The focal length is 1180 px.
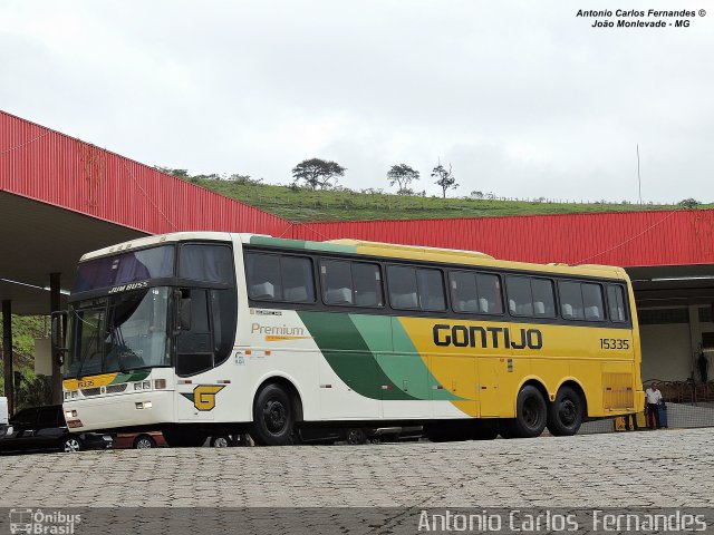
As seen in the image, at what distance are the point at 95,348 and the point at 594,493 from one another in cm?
920

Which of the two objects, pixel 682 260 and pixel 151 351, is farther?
pixel 682 260

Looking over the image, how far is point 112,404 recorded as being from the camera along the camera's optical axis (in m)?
17.2

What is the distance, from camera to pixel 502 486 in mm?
11602

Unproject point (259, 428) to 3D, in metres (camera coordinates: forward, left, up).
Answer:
(17.73, 1.47, -2.42)

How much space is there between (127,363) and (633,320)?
41.2ft

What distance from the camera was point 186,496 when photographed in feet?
36.3

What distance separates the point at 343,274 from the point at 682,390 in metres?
28.5

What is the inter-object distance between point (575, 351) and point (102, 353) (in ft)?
34.0

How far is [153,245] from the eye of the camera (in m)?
17.8

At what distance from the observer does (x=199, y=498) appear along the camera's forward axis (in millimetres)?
10938

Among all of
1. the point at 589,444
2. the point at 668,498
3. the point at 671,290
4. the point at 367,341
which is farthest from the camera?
the point at 671,290

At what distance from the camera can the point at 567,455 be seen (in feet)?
47.0

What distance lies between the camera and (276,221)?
34.6 m

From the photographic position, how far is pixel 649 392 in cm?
3216

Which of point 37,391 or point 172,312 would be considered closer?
point 172,312

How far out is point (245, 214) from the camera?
32.5m

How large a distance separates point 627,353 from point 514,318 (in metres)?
3.78

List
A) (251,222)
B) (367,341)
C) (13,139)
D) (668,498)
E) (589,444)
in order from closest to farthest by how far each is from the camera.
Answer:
(668,498), (589,444), (367,341), (13,139), (251,222)

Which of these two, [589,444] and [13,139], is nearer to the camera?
[589,444]

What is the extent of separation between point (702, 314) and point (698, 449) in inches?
1366

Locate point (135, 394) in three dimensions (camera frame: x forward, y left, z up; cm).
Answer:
(1694, 318, -182)

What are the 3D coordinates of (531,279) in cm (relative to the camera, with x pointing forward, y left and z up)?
(2342, -347, -23)
